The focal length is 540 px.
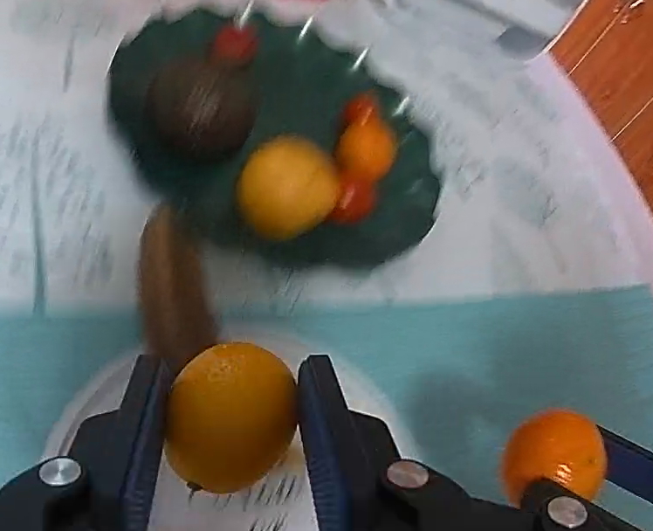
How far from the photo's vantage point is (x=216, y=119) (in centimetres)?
28.2

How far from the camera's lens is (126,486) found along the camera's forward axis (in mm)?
72

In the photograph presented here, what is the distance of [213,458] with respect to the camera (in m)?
0.114

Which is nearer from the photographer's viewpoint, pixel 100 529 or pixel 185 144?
pixel 100 529

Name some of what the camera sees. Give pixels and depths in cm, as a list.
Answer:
- yellow-orange fruit (227, 424): 11.2 cm

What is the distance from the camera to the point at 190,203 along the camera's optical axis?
0.914 feet

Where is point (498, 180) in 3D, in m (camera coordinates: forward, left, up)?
(0.472, -0.160, 0.075)

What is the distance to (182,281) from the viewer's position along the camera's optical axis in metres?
0.243

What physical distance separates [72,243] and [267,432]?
0.633 ft

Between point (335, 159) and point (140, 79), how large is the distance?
0.143 meters

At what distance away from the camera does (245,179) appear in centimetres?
29.1

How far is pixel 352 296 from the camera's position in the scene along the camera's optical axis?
0.327m

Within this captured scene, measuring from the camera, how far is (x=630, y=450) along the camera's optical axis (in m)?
0.189

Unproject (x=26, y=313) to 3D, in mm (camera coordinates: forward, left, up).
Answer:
(229, 143, -25)

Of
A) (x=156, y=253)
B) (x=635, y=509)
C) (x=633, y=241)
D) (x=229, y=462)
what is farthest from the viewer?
(x=633, y=241)

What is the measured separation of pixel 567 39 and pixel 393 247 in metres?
2.143

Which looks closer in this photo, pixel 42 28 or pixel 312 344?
pixel 312 344

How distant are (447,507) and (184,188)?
0.249 m
